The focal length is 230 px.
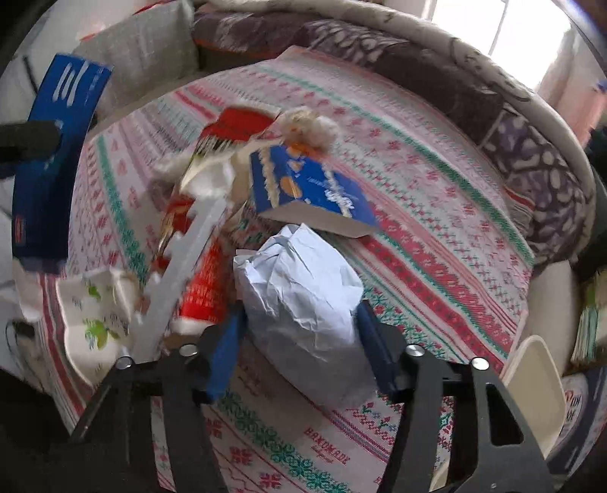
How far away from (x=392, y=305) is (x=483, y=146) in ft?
1.20

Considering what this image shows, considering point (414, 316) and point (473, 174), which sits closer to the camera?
point (414, 316)

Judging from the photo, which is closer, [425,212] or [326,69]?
[425,212]

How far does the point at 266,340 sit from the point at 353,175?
0.598ft

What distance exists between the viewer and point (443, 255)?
190 mm

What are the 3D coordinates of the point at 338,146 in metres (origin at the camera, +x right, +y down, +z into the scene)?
(0.039, -0.113, 0.244)

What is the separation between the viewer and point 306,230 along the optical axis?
0.413 ft

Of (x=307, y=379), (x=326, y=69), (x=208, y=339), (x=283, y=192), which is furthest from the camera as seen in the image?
(x=326, y=69)

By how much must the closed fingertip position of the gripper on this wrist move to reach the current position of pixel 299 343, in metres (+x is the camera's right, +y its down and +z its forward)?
(-0.003, 0.005, -0.032)

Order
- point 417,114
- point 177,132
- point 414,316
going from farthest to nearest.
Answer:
point 417,114, point 177,132, point 414,316

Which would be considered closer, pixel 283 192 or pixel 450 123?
pixel 283 192

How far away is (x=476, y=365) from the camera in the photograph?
0.197 ft

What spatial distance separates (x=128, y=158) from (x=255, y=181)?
0.23 m

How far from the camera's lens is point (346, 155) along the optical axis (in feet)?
0.78

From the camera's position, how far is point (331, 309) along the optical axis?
9.8 cm

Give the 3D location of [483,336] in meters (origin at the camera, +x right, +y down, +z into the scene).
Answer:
(0.162, 0.080, 0.154)

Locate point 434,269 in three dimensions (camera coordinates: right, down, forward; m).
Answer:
(0.115, 0.019, 0.184)

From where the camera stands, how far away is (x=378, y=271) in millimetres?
181

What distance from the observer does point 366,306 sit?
0.11m

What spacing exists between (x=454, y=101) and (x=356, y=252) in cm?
37.4

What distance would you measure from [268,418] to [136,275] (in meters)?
0.16

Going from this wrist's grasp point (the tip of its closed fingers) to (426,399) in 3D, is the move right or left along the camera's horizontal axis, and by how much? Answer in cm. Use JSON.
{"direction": "right", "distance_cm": 3.5}

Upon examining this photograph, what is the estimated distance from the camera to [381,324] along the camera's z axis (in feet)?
0.30

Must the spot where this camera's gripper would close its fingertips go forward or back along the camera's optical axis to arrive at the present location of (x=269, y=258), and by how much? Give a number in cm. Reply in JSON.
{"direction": "back", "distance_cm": 2.1}

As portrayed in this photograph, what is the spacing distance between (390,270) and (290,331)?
0.379 feet

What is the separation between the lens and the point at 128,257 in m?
0.17

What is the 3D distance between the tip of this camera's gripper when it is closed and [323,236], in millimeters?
78
